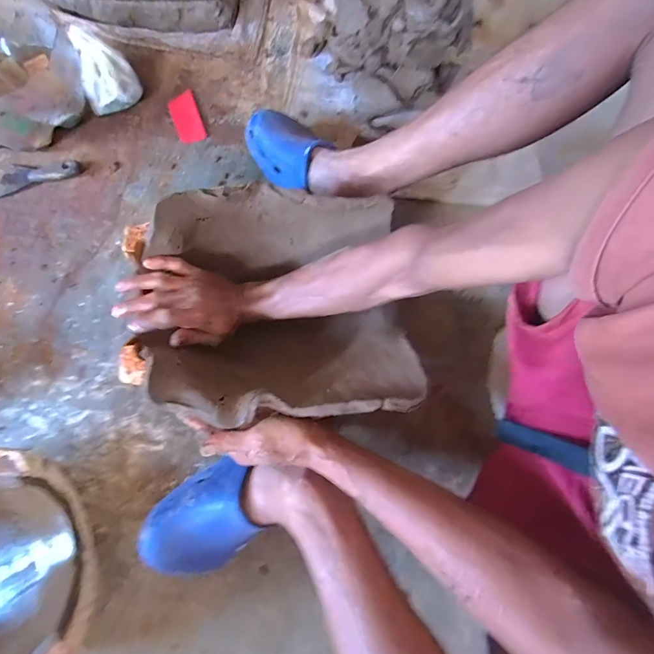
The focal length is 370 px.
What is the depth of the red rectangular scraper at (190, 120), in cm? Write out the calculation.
Opposite edges: (179, 94), (196, 143)
Actual span ≈ 9.4 cm
Span in the image = sqrt((196 - 179)^2 + (143 - 94)^2) = 52 px
Distance = focal length * actual span / span in the image = 370 * 9.4 / 52 = 66.9 cm
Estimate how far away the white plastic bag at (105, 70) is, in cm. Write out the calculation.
Opposite edges: (74, 24), (103, 116)
Actual span ≈ 17.2 cm
Span in the image = sqrt((103 - 74)^2 + (116 - 24)^2) = 96 px
Distance = focal length * actual span / span in the image = 370 * 17.2 / 96 = 66.3 cm
